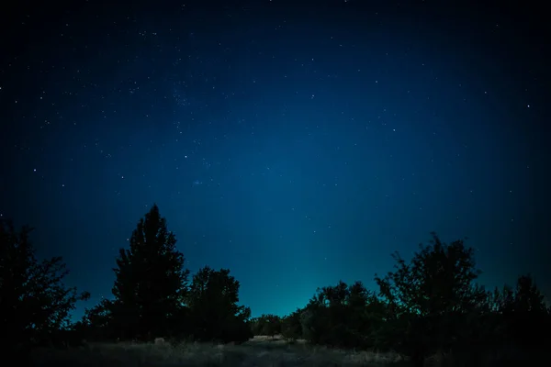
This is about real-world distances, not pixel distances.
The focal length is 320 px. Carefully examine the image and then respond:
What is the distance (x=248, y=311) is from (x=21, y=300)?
2651 centimetres

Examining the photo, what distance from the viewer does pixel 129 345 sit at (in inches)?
586

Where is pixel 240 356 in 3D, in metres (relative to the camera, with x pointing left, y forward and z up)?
(1.55, 13.98, -7.61)

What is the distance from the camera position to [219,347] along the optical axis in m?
16.5

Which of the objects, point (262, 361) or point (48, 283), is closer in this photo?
point (48, 283)

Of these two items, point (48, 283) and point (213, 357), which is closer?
point (48, 283)

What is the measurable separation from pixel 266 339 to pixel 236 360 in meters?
25.7

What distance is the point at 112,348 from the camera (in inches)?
515

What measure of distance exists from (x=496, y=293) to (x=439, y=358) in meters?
5.36

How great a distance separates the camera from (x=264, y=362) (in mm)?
13242

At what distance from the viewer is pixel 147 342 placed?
17219 mm

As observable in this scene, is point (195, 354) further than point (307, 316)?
No

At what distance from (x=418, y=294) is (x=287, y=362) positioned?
6005 mm

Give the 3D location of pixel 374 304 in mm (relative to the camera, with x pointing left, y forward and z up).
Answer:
(-5892, 18984, -7207)

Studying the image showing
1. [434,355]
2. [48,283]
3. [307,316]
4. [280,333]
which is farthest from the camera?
[280,333]

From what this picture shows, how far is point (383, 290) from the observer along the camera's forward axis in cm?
1278

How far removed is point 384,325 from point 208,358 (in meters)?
6.73

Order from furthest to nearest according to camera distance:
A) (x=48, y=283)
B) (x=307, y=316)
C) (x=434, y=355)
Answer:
(x=307, y=316) → (x=434, y=355) → (x=48, y=283)

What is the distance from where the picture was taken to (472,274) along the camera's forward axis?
41.2 ft

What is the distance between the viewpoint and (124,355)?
1077 cm

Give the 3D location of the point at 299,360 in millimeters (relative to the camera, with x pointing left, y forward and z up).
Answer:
(-1069, 13977, -7767)

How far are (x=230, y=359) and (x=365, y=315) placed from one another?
19.5ft

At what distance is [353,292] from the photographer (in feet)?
87.0
